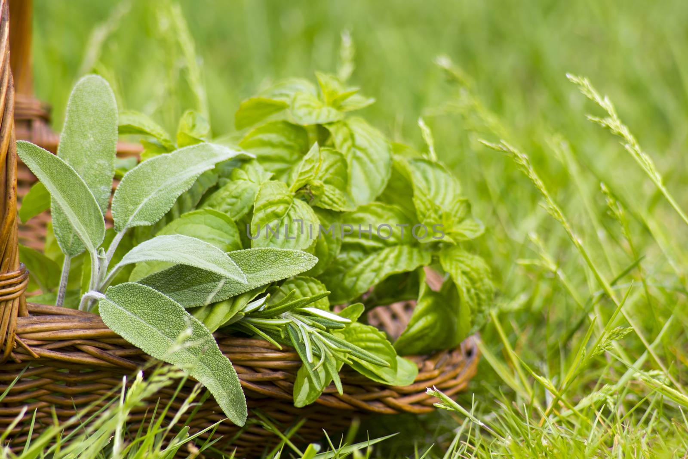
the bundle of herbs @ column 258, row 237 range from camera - 31.4 cm.
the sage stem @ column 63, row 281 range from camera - 31.8 cm.
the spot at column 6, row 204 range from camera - 28.0 cm.
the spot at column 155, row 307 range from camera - 29.5 cm.
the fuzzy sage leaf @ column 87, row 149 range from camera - 32.2 cm.
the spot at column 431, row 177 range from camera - 36.5 cm.
